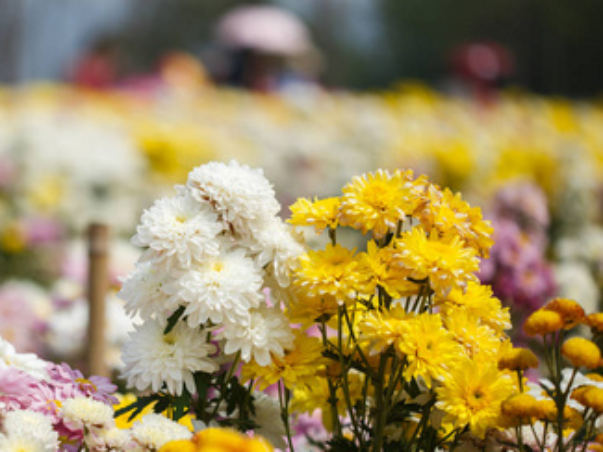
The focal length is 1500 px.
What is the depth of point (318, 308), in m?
0.985
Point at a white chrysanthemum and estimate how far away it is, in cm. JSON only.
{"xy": [219, 289], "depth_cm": 95.9}
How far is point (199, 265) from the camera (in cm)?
97.5
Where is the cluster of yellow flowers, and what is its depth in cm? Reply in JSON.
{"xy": [397, 301], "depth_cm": 104.8}
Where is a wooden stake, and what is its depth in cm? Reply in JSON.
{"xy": [97, 299], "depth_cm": 155.2}
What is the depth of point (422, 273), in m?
0.950
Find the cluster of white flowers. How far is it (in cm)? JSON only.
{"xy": [208, 278], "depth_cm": 96.2}
